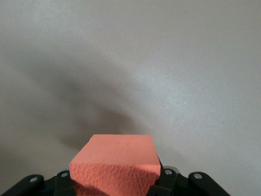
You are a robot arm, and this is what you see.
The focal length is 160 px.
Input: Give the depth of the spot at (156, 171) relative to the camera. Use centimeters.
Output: 10.1 cm
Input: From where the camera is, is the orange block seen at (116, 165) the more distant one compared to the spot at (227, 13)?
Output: No
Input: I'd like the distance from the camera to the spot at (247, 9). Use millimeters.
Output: 217 mm
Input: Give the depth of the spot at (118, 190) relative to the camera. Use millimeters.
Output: 101 mm
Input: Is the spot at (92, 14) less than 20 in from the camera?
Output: Yes
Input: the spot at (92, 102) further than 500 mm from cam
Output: No
